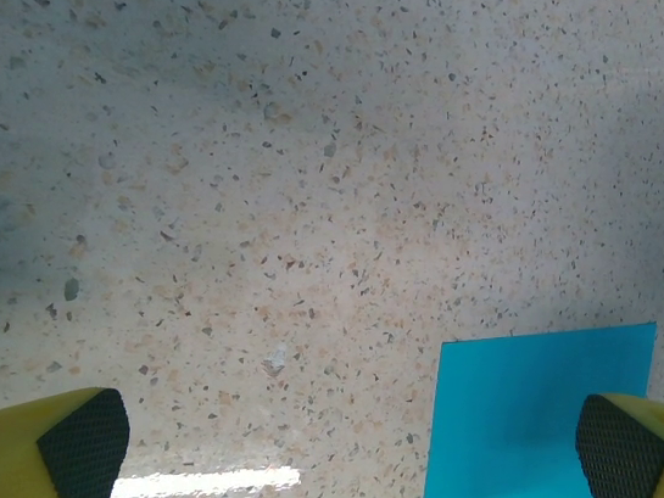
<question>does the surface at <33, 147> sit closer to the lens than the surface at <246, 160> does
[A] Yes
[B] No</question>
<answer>A</answer>
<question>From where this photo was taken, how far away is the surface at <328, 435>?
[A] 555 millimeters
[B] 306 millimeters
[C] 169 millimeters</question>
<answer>C</answer>
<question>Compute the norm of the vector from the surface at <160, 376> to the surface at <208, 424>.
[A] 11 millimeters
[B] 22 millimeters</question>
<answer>B</answer>
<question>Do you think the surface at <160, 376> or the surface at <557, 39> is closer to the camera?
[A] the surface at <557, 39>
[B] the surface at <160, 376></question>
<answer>B</answer>
